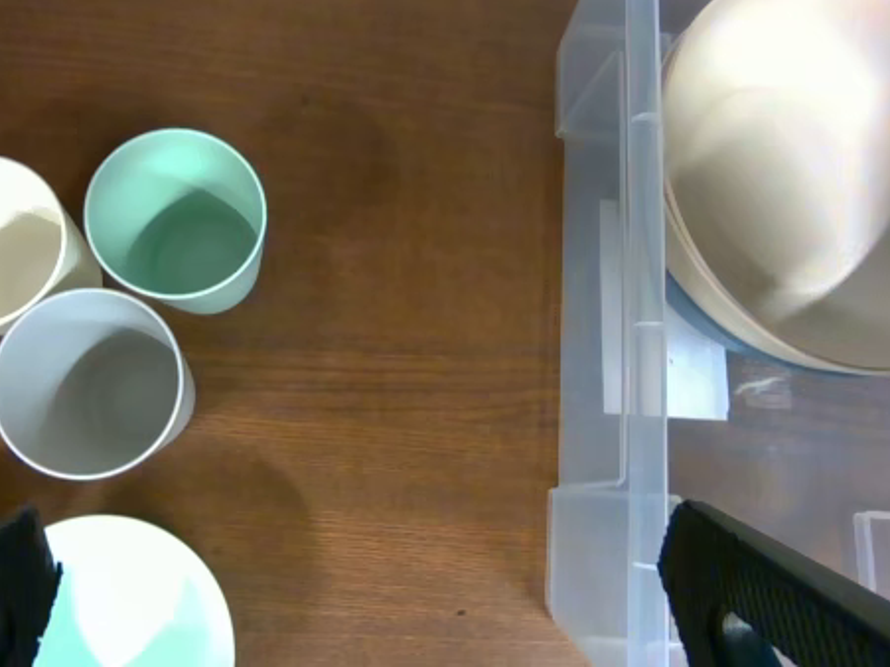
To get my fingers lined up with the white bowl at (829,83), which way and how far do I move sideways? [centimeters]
Right 26.0 centimeters
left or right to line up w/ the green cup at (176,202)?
Left
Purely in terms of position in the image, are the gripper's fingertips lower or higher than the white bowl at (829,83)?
Lower
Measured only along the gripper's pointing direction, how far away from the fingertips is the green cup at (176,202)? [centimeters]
26.0 centimeters
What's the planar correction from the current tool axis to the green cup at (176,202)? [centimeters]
Left 10.0 centimeters / down 2.4 centimeters
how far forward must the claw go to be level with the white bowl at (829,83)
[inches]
12.1 inches
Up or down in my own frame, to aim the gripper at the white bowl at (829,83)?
Up
